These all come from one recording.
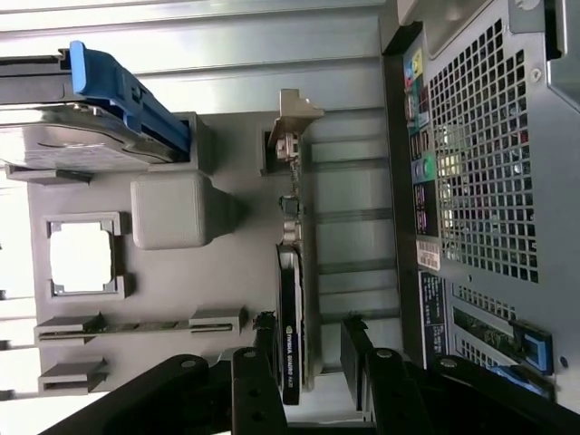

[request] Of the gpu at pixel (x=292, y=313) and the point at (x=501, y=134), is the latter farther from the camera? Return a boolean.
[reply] False
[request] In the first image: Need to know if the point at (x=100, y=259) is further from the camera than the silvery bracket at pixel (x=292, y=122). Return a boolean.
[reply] True
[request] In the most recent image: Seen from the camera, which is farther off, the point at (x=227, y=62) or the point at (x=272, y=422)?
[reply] The point at (x=227, y=62).
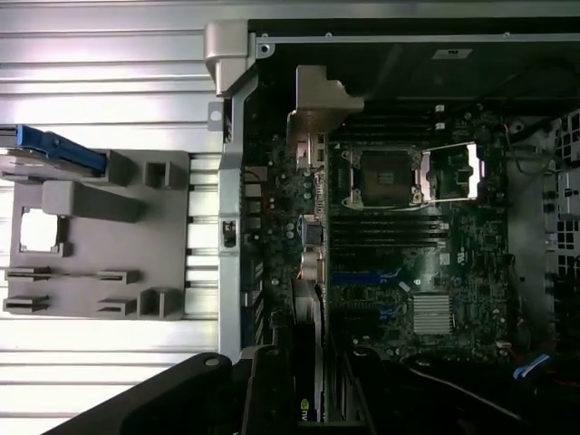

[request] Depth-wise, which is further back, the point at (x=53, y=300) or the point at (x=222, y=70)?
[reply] The point at (x=53, y=300).
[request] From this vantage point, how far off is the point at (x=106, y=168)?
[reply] 399 mm.
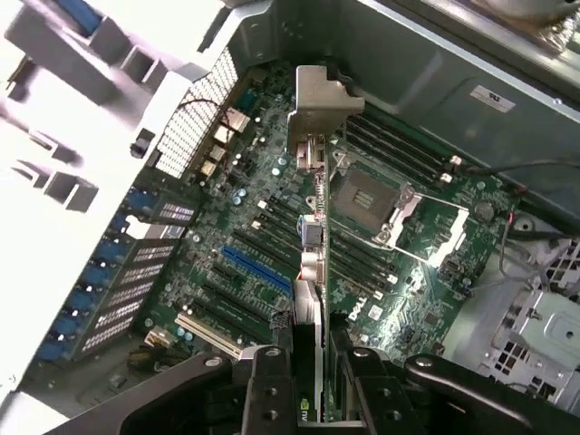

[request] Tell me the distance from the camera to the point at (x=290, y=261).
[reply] 365 mm.
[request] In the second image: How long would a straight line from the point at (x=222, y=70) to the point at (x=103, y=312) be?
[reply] 303 mm.
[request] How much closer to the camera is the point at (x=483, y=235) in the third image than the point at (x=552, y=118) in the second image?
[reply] 62 mm.
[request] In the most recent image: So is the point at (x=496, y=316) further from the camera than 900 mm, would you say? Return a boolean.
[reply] False
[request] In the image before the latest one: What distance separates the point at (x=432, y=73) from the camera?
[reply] 353 mm.
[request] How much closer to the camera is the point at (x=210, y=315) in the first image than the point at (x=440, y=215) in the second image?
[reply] 156 mm.
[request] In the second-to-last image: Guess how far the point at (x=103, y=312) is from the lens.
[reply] 407 mm.
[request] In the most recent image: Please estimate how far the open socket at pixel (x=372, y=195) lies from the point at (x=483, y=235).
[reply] 122 mm.
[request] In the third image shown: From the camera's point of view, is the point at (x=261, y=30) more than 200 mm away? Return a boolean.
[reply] True
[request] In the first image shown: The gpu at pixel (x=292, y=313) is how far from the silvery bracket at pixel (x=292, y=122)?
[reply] 103 mm.
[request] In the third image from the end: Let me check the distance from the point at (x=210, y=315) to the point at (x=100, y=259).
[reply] 89 mm.
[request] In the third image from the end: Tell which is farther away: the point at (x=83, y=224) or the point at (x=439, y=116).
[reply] The point at (x=83, y=224).
